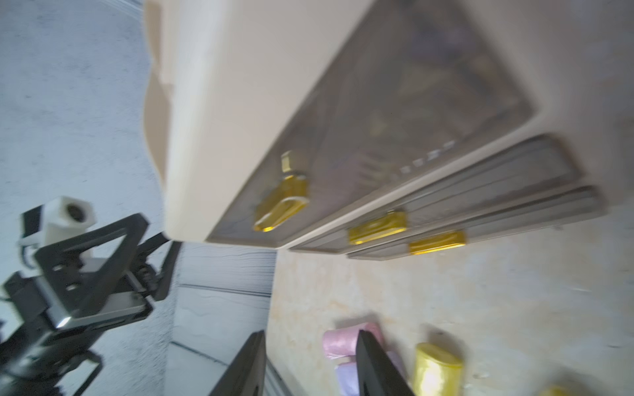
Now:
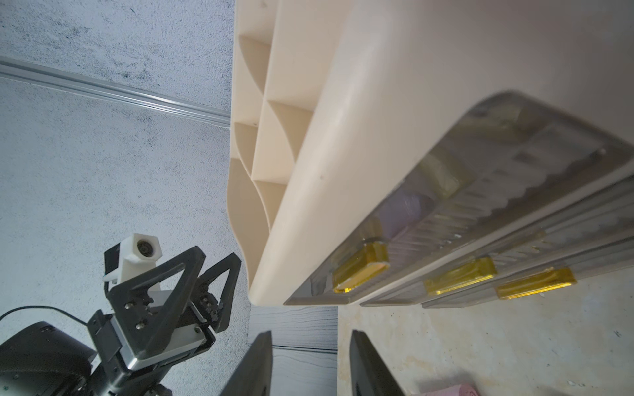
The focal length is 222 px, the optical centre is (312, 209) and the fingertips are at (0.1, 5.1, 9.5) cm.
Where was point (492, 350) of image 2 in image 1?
[396, 296]
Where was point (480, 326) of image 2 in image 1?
[391, 277]
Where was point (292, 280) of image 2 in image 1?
[210, 212]
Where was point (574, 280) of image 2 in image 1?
[465, 242]
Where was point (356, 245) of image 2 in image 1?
[275, 177]
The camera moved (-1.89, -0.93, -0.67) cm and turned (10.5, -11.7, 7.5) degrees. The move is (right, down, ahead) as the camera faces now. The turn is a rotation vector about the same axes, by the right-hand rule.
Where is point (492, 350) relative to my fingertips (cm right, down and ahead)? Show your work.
Same point in image 1: (396, 296)
Lens distortion: small, but non-square pixels can throw off triangulation
Depth by eye ≈ 23.8 cm
Right of the camera ≈ 19.4 cm
Down from the camera ≈ 14.1 cm
Offset = (right, down, depth) - fingertips = (19.4, 14.1, 23.8) - (0.1, 5.1, 9.5) = (19.3, 9.0, 14.3) cm
If I closed now, would that point be between the fingertips? no
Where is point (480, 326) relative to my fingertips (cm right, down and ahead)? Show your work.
Same point in image 1: (391, 277)
Lens distortion: small, but non-square pixels can throw off triangulation
Depth by eye ≈ 25.3 cm
Right of the camera ≈ 19.1 cm
Down from the camera ≈ 12.4 cm
Offset = (right, down, depth) - fingertips = (19.1, 12.4, 25.3) - (0.1, 5.1, 9.5) = (19.0, 7.3, 15.8) cm
If I closed now, would that point be between the fingertips? no
